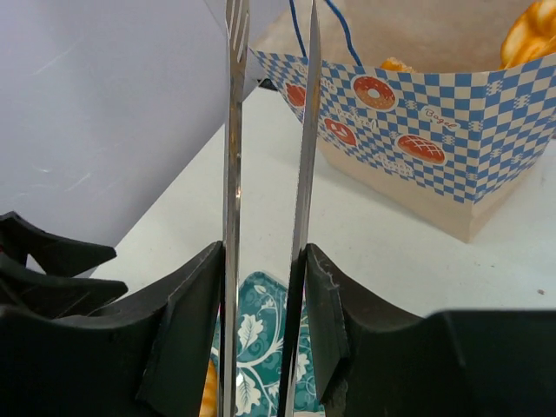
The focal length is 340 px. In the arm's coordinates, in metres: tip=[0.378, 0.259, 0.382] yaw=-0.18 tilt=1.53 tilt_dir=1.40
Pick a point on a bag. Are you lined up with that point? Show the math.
Bag: pixel (434, 129)
Spot straight below the gripper: (392, 389)
Gap right in the image ~ 0.109 m
Gap up in the image ~ 0.183 m
Image right, in the arm's axes = (cos(yaw), sin(yaw)) = (cos(-0.18), sin(-0.18)) = (0.984, -0.179)
Image up, in the arm's axes = (-sin(yaw), cos(yaw)) = (0.179, 0.984)
Move = gap right * image right + gap up * image up = 0.109 * (0.984, -0.179) + 0.183 * (0.179, 0.984) = (0.140, 0.161) m
Target = tip + move = (0.378, 0.259) + (0.140, 0.161) = (0.518, 0.420) m
Distance to move = sqrt(0.140**2 + 0.161**2) = 0.213 m
Lined up (within 0.02 m)? 0.213 >= 0.02, so no
